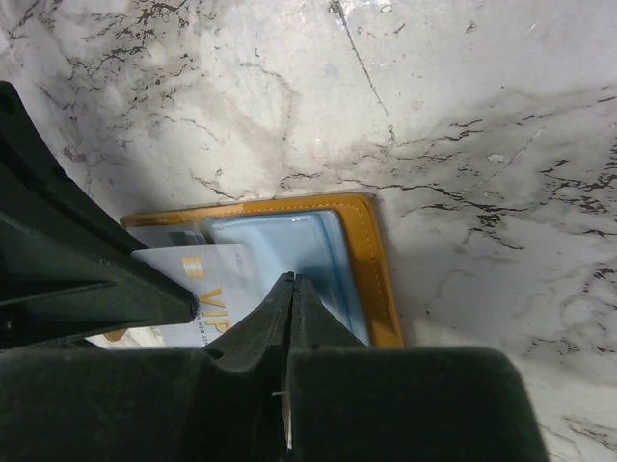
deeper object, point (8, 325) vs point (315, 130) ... point (8, 325)
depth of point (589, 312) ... 10.3 cm
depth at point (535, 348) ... 11.8 cm
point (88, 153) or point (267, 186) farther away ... point (88, 153)
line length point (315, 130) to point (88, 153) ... 15.3 cm
